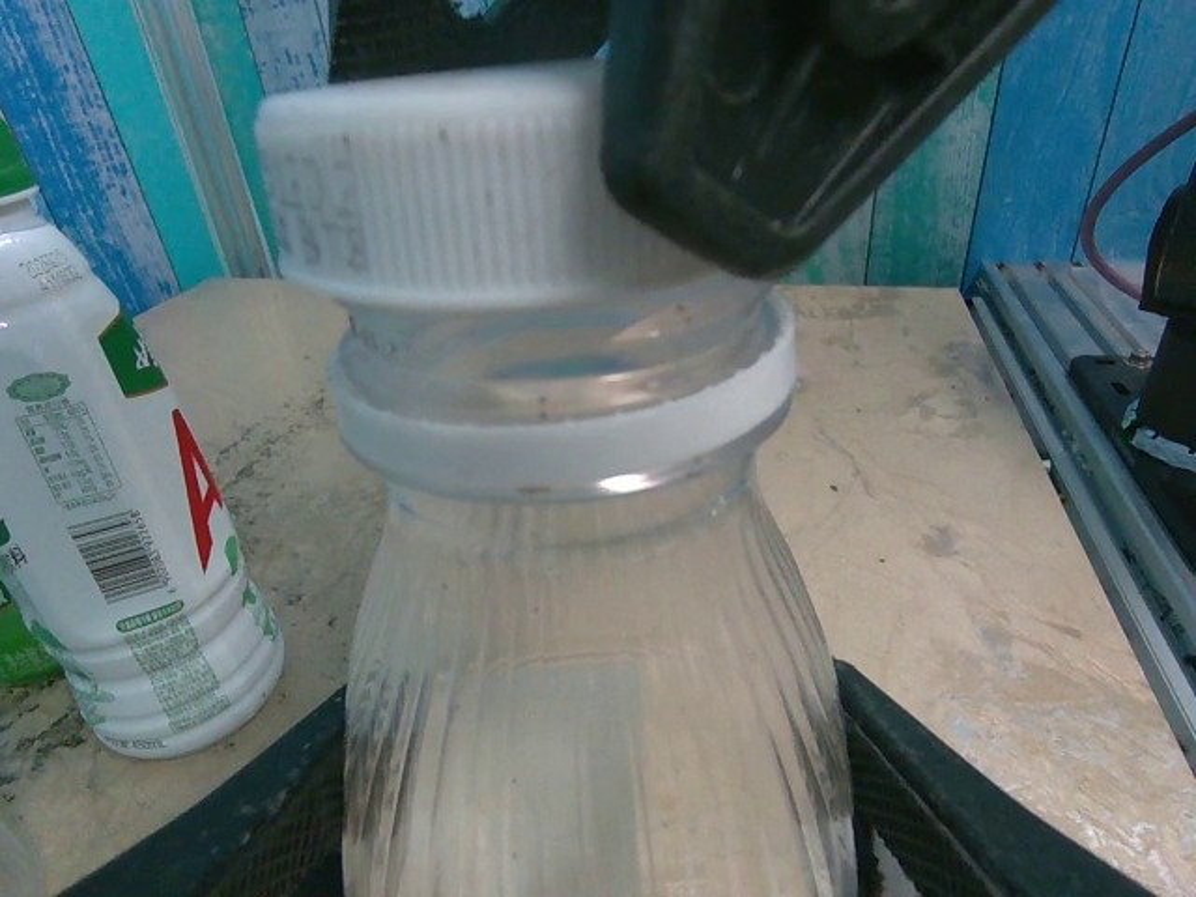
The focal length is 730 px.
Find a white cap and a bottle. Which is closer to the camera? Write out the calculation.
White cap: at (430, 191), depth ≈ 5.0 cm
Bottle: at (139, 597), depth ≈ 21.7 cm
Compare the depths: 5.0 < 21.7
Closer to the camera: white cap
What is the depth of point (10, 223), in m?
0.178
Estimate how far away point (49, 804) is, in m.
0.240
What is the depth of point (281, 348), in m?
0.567
